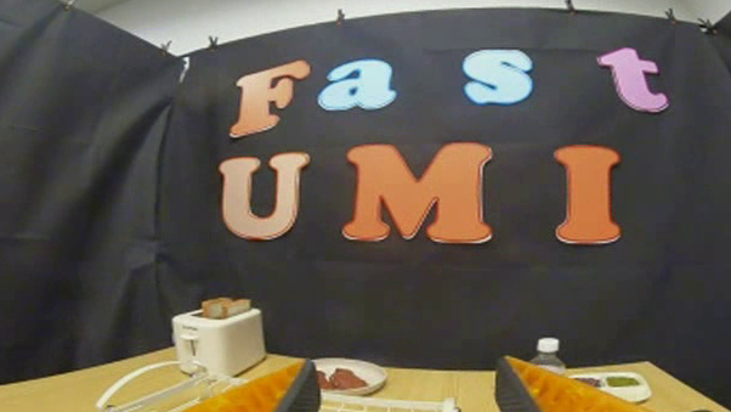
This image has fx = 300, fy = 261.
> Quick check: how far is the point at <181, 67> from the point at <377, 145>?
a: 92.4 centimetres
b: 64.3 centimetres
a
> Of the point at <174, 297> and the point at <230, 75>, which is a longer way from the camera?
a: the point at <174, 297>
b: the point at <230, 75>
b
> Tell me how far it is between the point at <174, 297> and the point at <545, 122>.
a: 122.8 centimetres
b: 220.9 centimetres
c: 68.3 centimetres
a
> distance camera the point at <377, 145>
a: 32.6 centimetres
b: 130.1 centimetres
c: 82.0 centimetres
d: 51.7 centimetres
c
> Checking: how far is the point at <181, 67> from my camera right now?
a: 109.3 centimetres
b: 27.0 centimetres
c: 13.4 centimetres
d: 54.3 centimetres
a
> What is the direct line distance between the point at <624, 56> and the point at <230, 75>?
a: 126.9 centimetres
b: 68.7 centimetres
a
